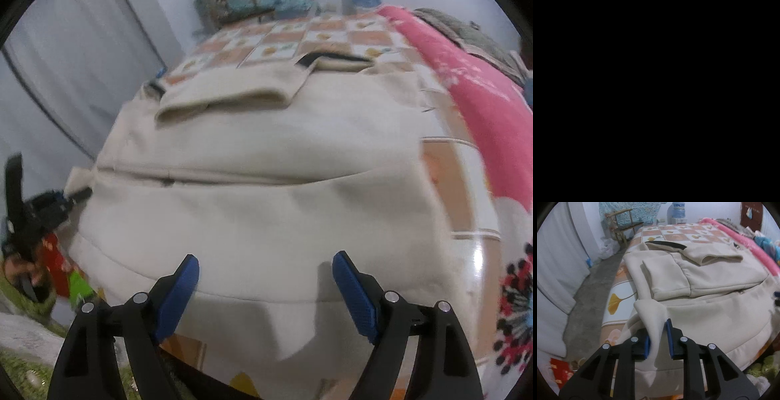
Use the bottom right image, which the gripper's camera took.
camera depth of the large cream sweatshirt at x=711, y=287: 14.5 cm
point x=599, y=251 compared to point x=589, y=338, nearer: Point x=589, y=338
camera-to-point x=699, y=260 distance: 18.1 cm
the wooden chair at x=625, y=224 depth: 116.1 cm
